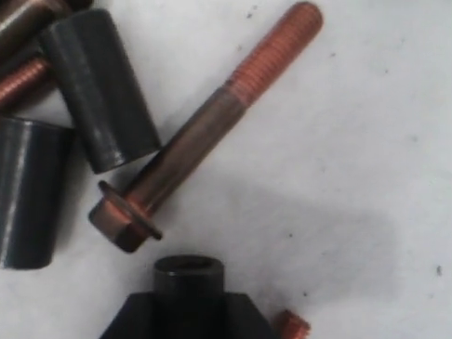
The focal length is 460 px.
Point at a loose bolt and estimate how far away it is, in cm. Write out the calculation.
Location: (202, 139)
Opposite edges: (103, 233), (298, 55)
Size in the image = sqrt((298 - 103)^2 + (233 - 55)^2) = 264 px
Physical size: about 6.6 cm
Distance = focal length * physical size / size in the image = 460 * 6.6 / 264 = 11.5 cm
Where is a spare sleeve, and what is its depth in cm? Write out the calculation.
Location: (26, 195)
Opposite edges: (11, 268), (36, 121)
Size in the image = sqrt((36 - 11)^2 + (268 - 121)^2) = 149 px
Physical size: about 3.4 cm
Distance = focal length * physical size / size in the image = 460 * 3.4 / 149 = 10.5 cm
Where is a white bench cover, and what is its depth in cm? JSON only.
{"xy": [406, 111], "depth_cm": 12.3}
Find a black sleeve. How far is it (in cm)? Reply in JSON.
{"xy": [188, 273], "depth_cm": 10.4}
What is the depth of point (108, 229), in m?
0.109
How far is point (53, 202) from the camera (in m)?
0.107
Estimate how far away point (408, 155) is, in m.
0.125
